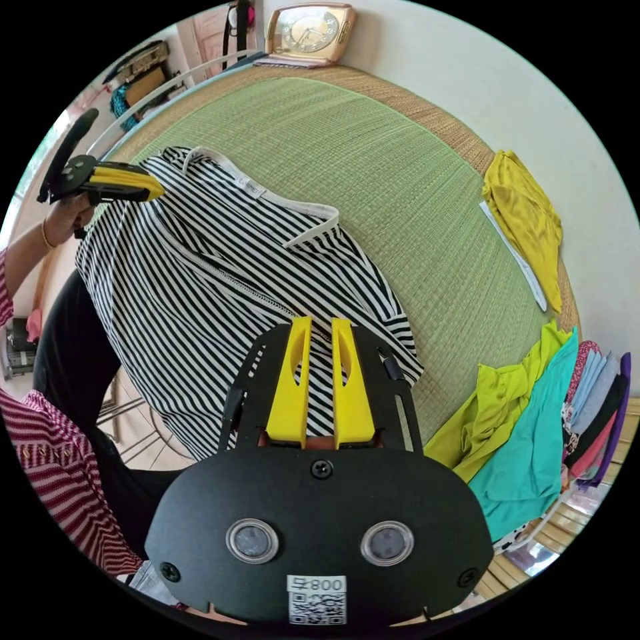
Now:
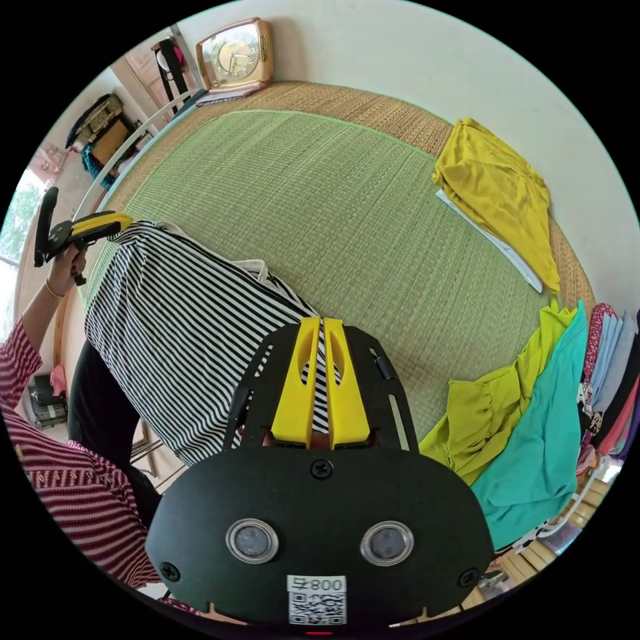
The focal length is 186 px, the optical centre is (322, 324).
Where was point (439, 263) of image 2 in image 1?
[477, 261]
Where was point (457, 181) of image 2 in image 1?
[500, 199]
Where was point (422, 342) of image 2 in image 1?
[459, 326]
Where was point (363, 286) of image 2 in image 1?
[420, 260]
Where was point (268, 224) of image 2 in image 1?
[335, 178]
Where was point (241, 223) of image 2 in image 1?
[305, 170]
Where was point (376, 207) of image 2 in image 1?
[434, 198]
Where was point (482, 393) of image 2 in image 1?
[499, 381]
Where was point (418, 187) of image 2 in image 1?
[466, 193]
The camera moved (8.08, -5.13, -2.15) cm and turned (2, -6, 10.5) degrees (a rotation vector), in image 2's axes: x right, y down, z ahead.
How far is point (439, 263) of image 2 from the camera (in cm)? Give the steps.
Match in image 1: (477, 261)
Lens distortion: too large to triangulate
Depth ≈ 22.2 cm
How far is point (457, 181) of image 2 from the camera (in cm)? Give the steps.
Match in image 1: (500, 199)
Lens distortion: too large to triangulate
Depth ≈ 18.0 cm
